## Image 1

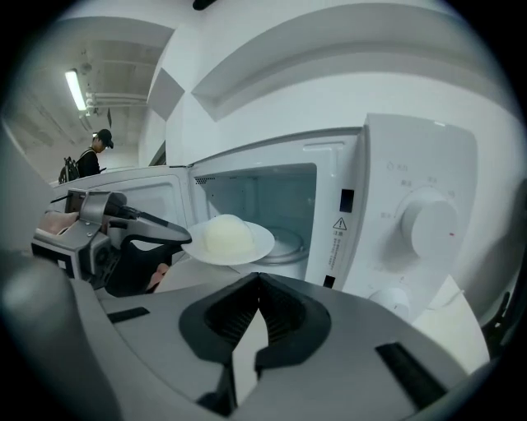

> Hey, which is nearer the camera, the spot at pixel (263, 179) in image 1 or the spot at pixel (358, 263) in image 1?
the spot at pixel (358, 263) in image 1
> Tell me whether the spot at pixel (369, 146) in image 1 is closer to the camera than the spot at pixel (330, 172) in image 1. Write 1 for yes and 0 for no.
1
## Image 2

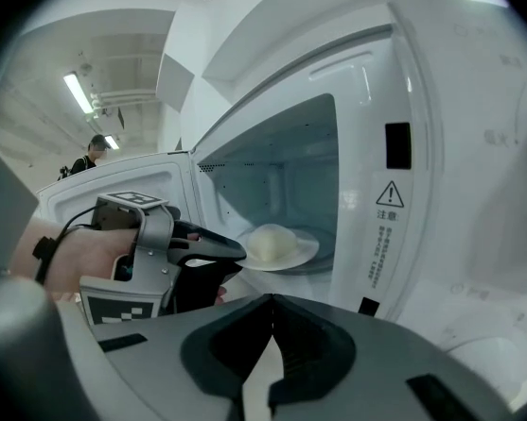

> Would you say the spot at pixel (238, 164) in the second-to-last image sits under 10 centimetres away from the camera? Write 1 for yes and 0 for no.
0
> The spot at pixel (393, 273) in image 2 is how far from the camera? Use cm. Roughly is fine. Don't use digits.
six centimetres
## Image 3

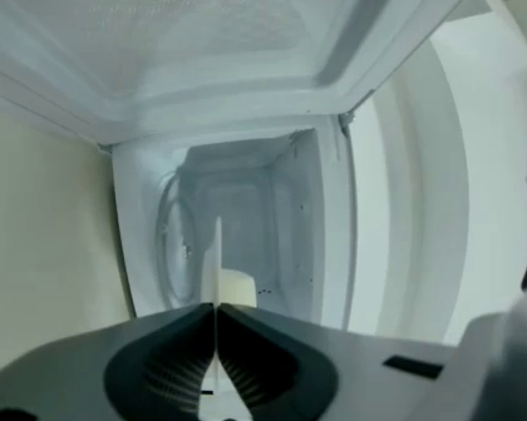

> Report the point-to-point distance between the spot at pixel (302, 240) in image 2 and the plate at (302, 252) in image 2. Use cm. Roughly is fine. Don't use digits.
three centimetres
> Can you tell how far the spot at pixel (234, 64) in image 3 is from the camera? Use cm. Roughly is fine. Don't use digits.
ten centimetres
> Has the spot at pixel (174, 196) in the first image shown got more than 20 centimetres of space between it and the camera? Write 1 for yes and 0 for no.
1
